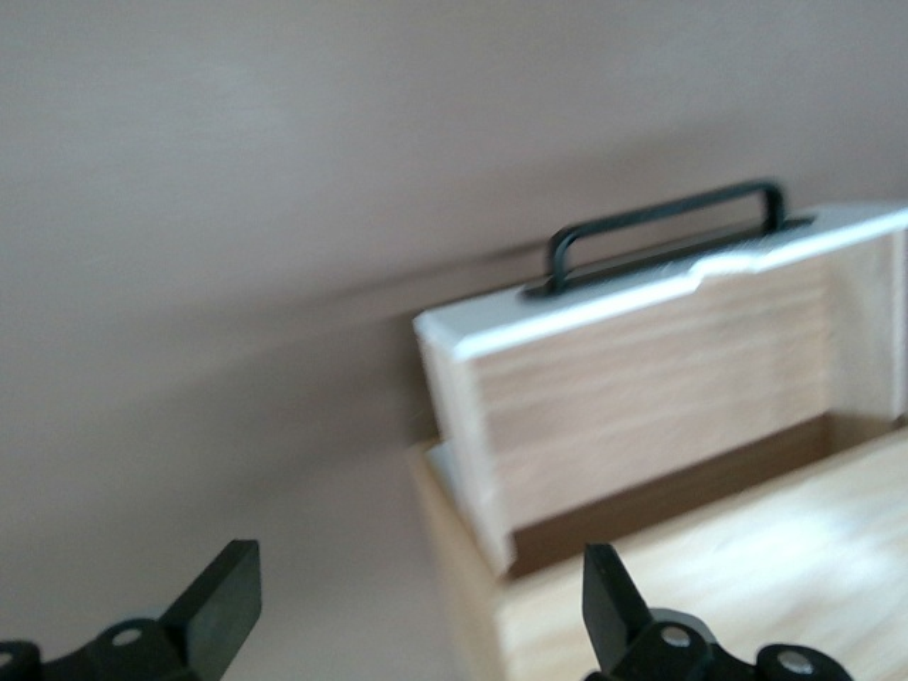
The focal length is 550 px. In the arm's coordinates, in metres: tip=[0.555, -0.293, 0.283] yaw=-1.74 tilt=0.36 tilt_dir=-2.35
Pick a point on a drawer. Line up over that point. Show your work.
Drawer: at (653, 399)
Spot straight below the gripper: (333, 327)
Gap right in the image: about 0.210 m
Gap up in the image: about -0.044 m
Image right, in the arm's axes = (cos(yaw), sin(yaw)) = (cos(-1.74), sin(-1.74)) = (-0.168, -0.986)
Image up, in the arm's axes = (-sin(yaw), cos(yaw)) = (0.986, -0.168)
Move = gap right * image right + gap up * image up = 0.210 * (-0.168, -0.986) + (-0.044) * (0.986, -0.168) = (-0.079, -0.200) m
Target = tip + move = (0.555, -0.293) + (-0.079, -0.200) = (0.476, -0.493) m
Length of the move = sqrt((-0.079)^2 + (-0.200)^2) = 0.215 m
Lined up already (within 0.02 m)? 0.215 >= 0.02, so no
